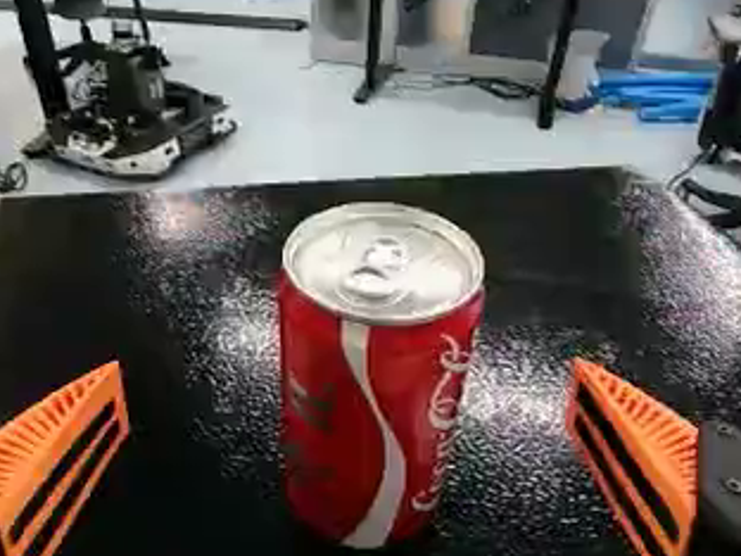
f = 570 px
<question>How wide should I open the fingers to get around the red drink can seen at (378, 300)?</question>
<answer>Looks like 2.0 inches.</answer>
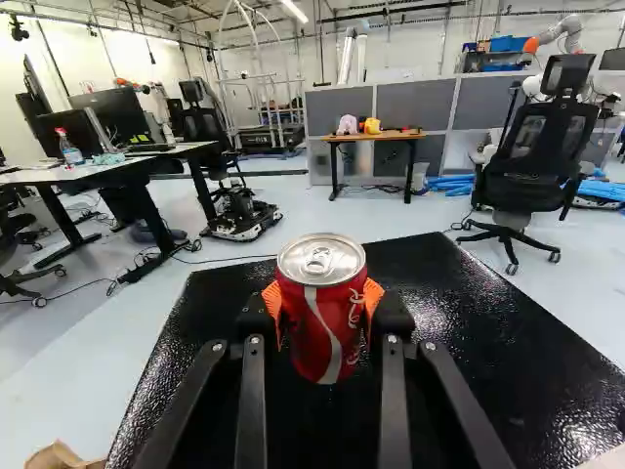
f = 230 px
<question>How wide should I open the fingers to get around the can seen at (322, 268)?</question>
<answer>Looks like 2.1 inches.</answer>
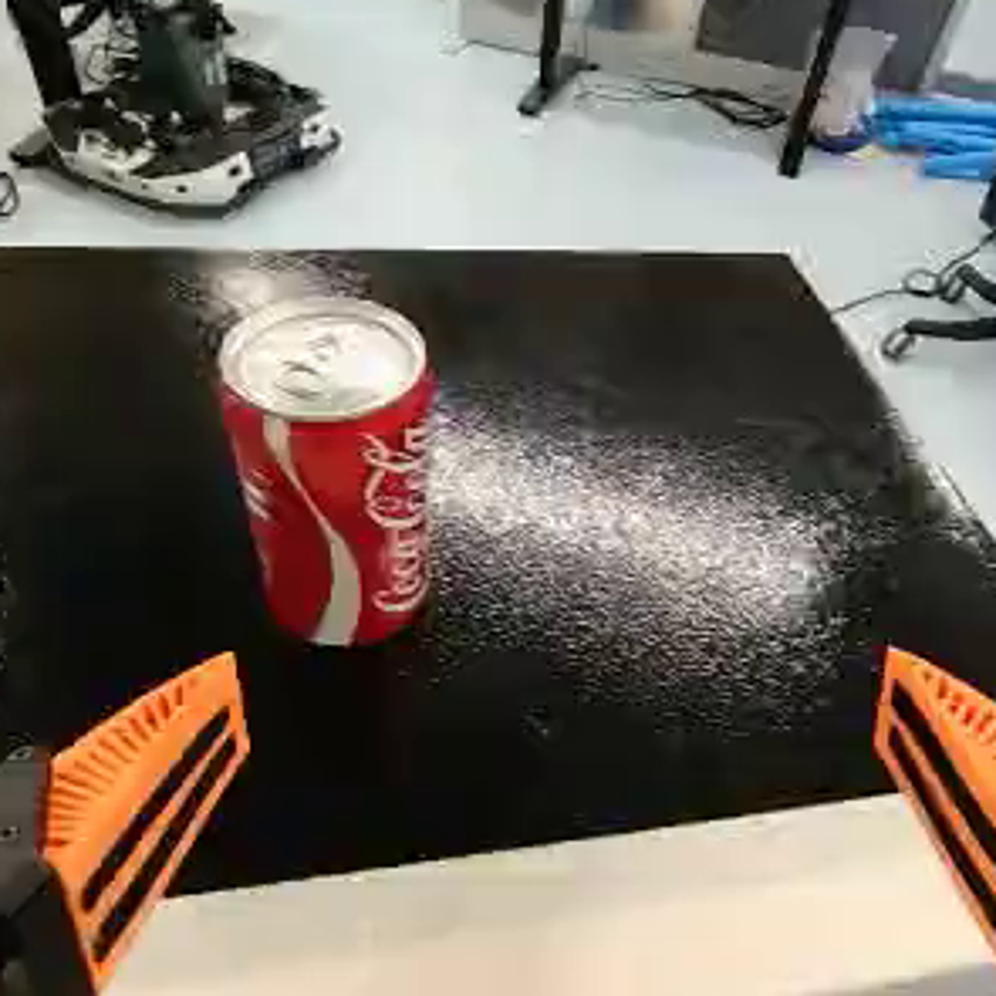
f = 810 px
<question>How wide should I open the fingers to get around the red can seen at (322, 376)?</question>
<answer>Looks like 2.2 inches.</answer>
